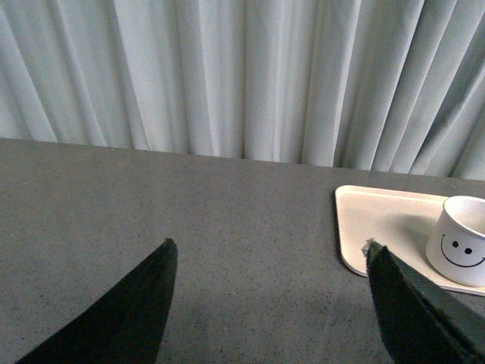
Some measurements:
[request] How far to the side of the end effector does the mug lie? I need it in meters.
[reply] The horizontal offset in the image from the tool tip to the mug is 0.260 m to the right.
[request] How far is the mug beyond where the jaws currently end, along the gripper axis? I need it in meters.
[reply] Only counting the approach direction, the mug is forward of the fingertip plane by 0.210 m.
